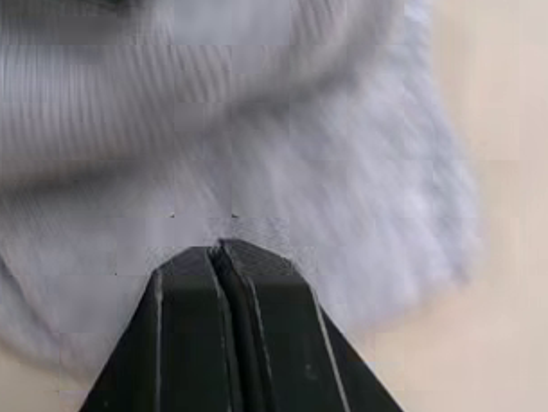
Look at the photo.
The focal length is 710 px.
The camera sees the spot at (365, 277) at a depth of 0.101m.
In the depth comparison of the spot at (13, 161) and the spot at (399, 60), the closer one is the spot at (13, 161).
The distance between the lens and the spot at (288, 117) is 0.106m.
